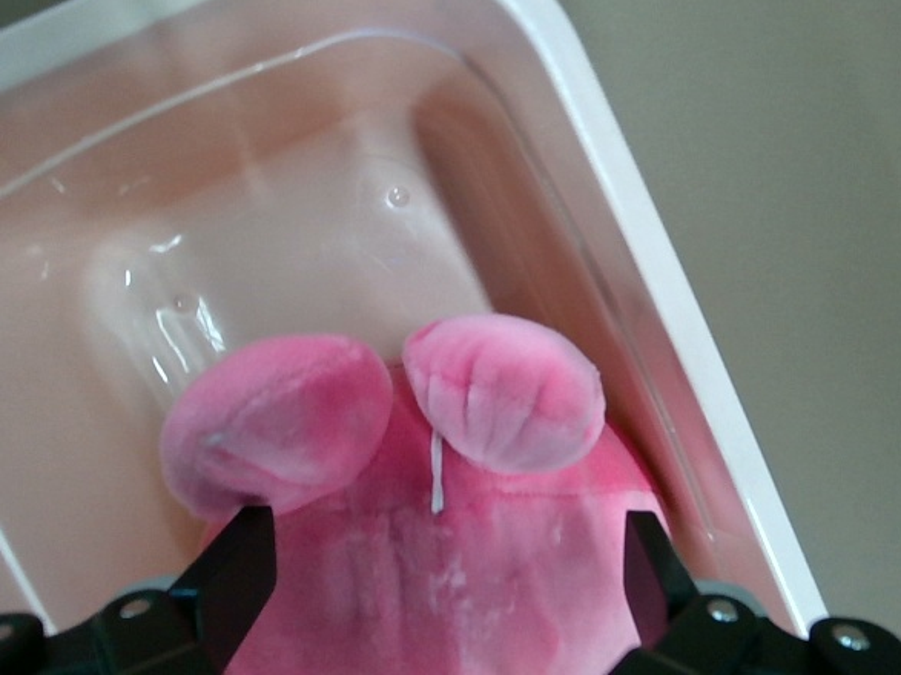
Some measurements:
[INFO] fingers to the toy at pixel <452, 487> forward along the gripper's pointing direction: 0.6in
